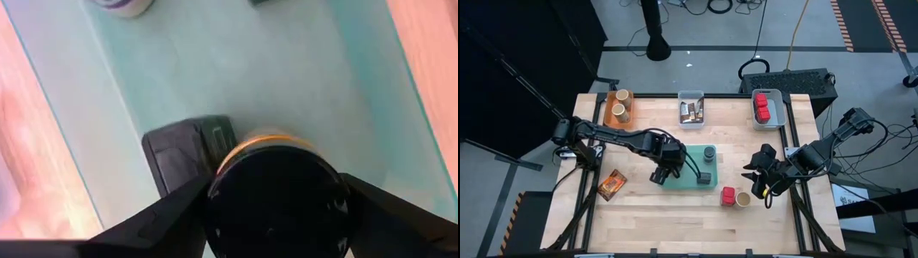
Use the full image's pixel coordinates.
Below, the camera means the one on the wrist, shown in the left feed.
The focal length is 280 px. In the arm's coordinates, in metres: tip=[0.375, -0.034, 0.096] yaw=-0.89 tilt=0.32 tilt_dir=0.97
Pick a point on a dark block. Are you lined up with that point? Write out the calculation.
Dark block: at (184, 151)
Spot straight below the gripper: (276, 188)
Offset right in the image ≈ -0.043 m
Offset up in the image ≈ 0.014 m
Image right, in the arm's axes = (cos(yaw), sin(yaw)) = (cos(-0.89), sin(-0.89)) = (0.629, -0.777)
Image up, in the arm's axes = (-sin(yaw), cos(yaw)) = (0.777, 0.629)
Move = offset right × image right + offset up × image up = -0.043 × (0.629, -0.777) + 0.014 × (0.777, 0.629) = (-0.016, 0.042) m
Target = tip + move = (0.375, -0.034) + (-0.016, 0.042) = (0.359, 0.008) m
Distance to move = √((-0.016)² + 0.042²) = 0.045 m
Lined up (within 0.02 m)? 0.045 ≥ 0.02, so no
